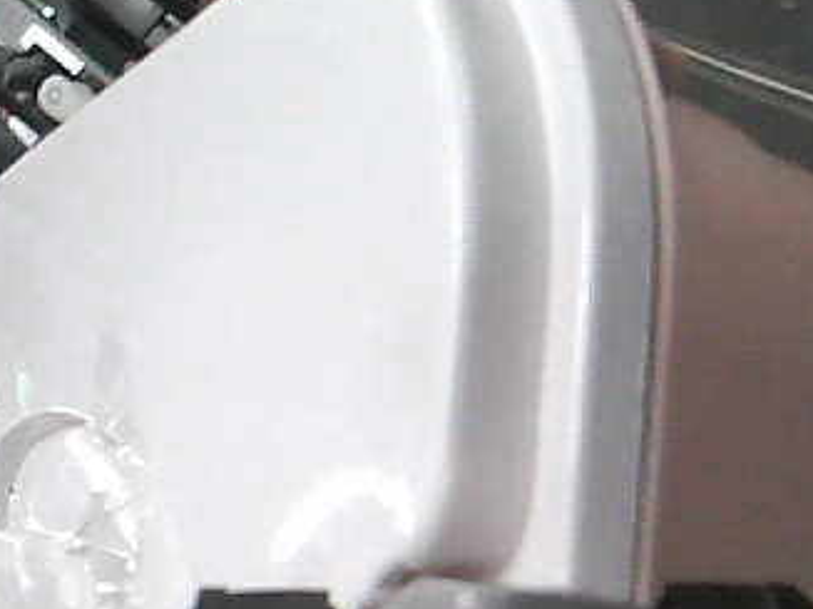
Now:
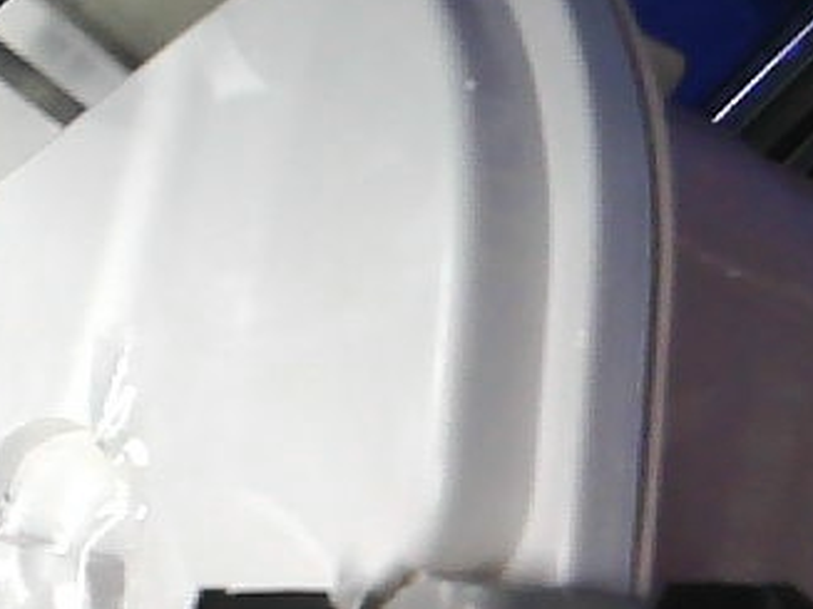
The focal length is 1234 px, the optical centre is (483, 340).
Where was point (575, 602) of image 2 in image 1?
[574, 605]
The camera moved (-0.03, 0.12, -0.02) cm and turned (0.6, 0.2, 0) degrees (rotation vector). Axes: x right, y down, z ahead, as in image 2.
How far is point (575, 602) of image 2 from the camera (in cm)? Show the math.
Same point in image 1: (574, 605)
Lens distortion: small
With the camera's turn undone = (574, 605) rotated by (-0.6, -0.2, 0) degrees = (570, 618)
Disparity in y = 618 - 602 = 16 px
Pixels from centre = 618 - 340 = 278 px
Depth = (focal length * move down - pixels from centre * move ahead) / disparity = (1234 * 0.12 - 278 * (-0.02)) / 16 = (148.08 - (-5.56)) / 16 = 153.64 / 16 = 9.6 cm
